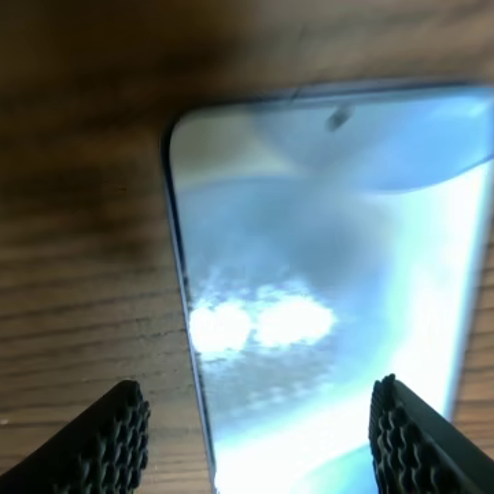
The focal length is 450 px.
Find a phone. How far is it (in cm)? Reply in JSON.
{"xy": [332, 187], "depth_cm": 10.5}
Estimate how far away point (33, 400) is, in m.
0.129
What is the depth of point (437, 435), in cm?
6.9
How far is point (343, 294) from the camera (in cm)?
12.0
